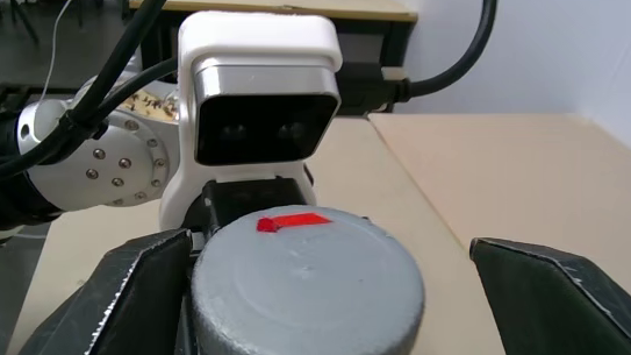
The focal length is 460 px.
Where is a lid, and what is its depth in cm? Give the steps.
Pixel: (308, 310)
Edges: (194, 302), (423, 302)
Size in the image = 423 − 194 = 229 px
Physical size ≈ 4.3 cm
Depth = focal length × physical size ÷ size in the image = 460 × 4.3 ÷ 229 = 8.6 cm
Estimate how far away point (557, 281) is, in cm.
7.4
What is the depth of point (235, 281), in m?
0.087
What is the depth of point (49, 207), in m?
0.232
